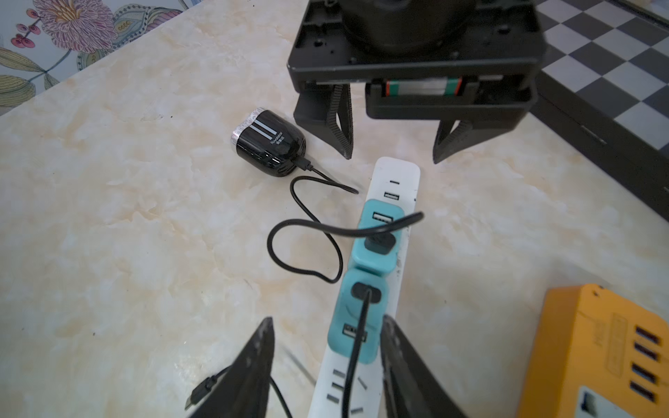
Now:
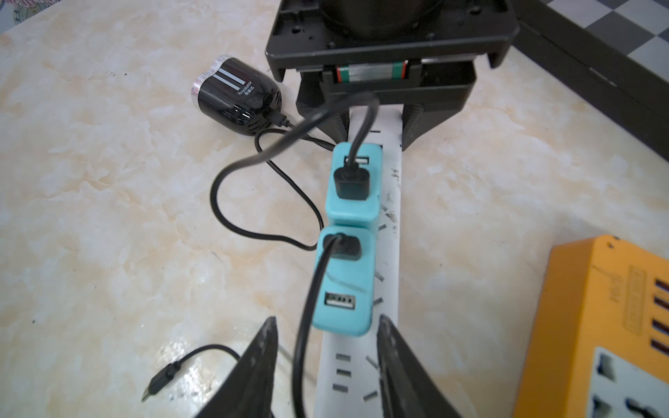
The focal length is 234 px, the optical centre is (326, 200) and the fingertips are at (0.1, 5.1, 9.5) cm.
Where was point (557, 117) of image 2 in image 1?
[553, 168]
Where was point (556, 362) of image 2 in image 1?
[547, 397]
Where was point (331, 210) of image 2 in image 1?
[357, 256]
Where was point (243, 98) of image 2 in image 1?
[274, 146]
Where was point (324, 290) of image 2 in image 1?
[343, 322]
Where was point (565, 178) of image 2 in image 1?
[561, 225]
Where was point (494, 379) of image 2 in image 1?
[493, 409]
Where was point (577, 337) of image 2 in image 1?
[563, 376]
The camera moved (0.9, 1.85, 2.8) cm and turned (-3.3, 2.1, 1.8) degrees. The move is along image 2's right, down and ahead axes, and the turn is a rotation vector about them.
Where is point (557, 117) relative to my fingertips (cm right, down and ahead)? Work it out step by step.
Match in image 1: (553, 168)
Lens distortion: small, but non-square pixels can throw off triangulation
Depth by eye ~ 20.7 cm
Right of the camera ~ 20.5 cm
Down from the camera ~ -6.9 cm
Offset = (right, down, depth) - fingertips = (20.5, -6.9, 20.7) - (0.1, 5.1, 9.5) = (20.4, -12.0, 11.2) cm
Between the fingers? no
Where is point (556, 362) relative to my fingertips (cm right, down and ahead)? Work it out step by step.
Match in image 1: (547, 397)
Lens distortion: small
With the camera's turn undone = (547, 397) rotated by (3.3, -2.1, -1.8) degrees = (528, 363)
Disparity in x = 528 - 556 = -28 px
Pixels from centre = 528 - 326 = 202 px
Depth = (focal length * move right - pixels from centre * move ahead) / disparity = (234 * 0.9 - 202 * 2.8) / (-28) = (210.6 - 565.6) / (-28) = -355 / (-28) = 12.7 cm
Right of the camera ~ 12.5 cm
Down from the camera ~ 8.2 cm
Offset = (right, down, depth) - fingertips = (12.5, 8.2, 12.7) - (0.1, 5.1, 9.5) = (12.4, 3.1, 3.2) cm
Between the fingers? no
